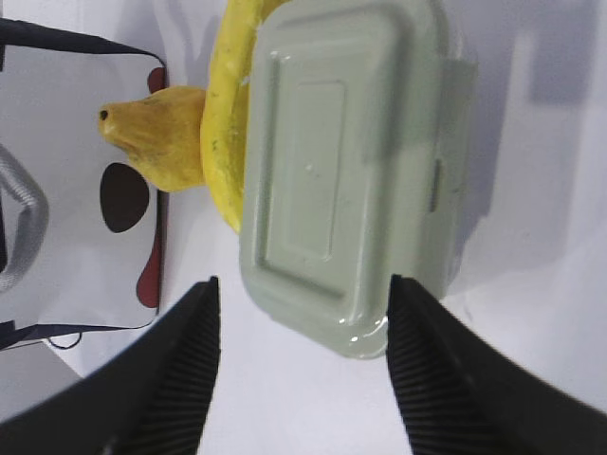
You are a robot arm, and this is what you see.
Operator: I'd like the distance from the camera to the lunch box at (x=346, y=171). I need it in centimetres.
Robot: About 17.7 cm
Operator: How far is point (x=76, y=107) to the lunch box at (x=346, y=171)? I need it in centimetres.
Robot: About 25.7 cm
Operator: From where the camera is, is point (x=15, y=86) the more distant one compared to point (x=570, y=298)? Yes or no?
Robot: Yes
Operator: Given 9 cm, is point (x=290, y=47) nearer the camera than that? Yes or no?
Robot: No
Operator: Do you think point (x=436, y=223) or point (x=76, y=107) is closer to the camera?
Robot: Point (x=436, y=223)
